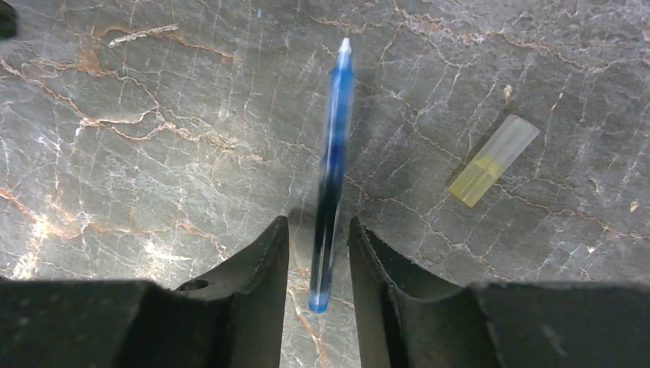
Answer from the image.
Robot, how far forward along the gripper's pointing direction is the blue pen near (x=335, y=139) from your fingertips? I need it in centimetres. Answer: About 2.1 centimetres.
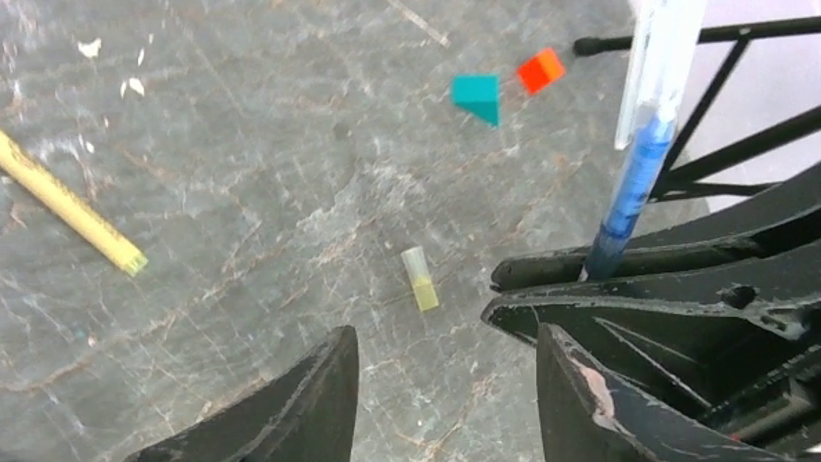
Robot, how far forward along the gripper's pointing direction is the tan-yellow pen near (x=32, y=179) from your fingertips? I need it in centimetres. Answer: About 10.5 centimetres.
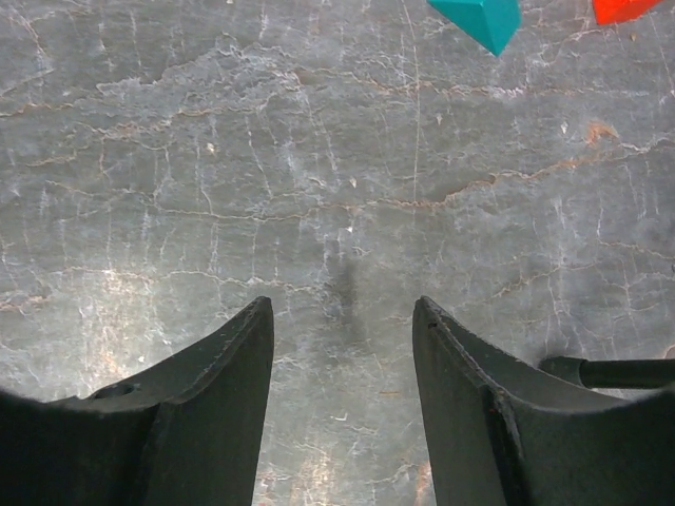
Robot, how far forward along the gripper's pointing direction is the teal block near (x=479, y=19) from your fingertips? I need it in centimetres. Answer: About 15.7 centimetres.
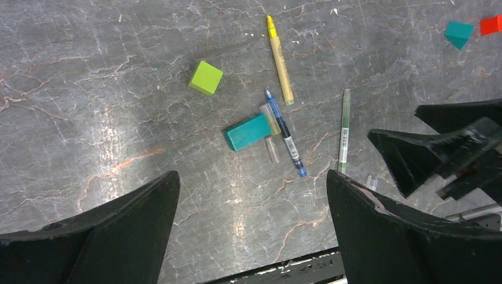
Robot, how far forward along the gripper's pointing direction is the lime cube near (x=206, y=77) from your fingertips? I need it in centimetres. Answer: About 13.2 centimetres.
